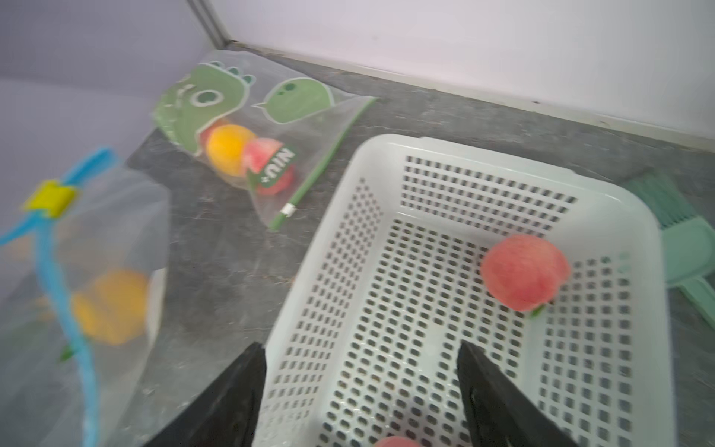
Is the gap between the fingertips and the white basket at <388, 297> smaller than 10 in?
Yes.
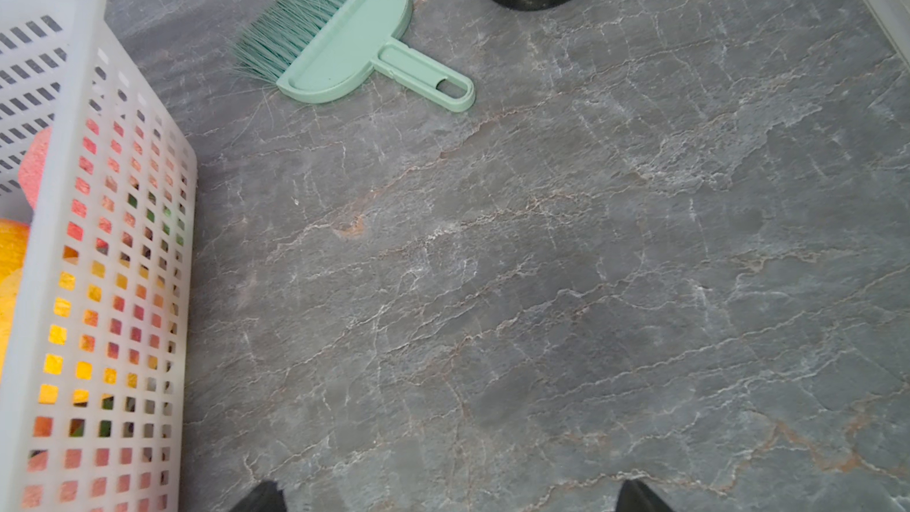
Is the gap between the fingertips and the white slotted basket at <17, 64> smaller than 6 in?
No.
